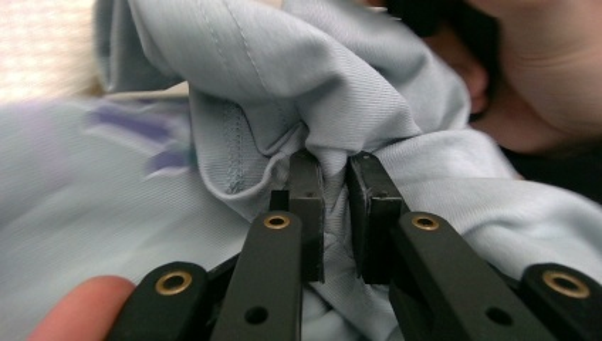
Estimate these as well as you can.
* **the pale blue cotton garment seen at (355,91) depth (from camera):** 0.095 m
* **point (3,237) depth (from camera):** 0.094 m
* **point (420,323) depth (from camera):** 0.066 m
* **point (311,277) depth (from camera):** 0.087 m
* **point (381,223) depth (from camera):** 0.081 m
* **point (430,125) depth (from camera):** 0.112 m
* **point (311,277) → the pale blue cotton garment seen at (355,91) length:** 0.057 m
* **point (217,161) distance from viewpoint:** 0.104 m
